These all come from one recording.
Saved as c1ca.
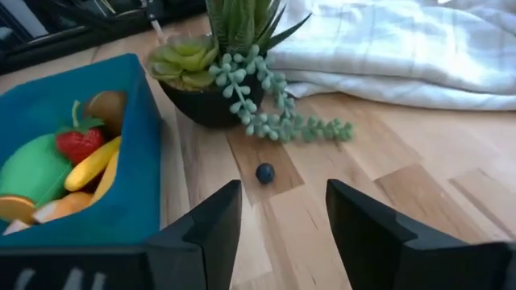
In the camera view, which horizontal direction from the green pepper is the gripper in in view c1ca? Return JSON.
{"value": "right"}

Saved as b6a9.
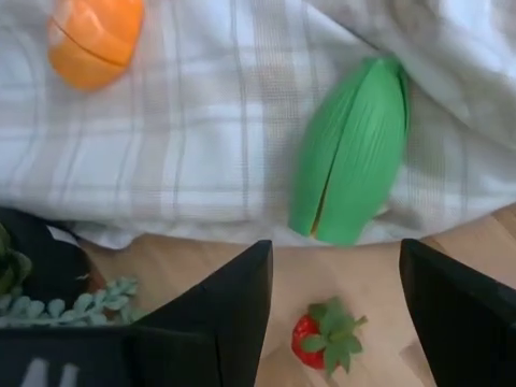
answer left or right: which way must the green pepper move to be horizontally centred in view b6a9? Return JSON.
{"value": "left"}

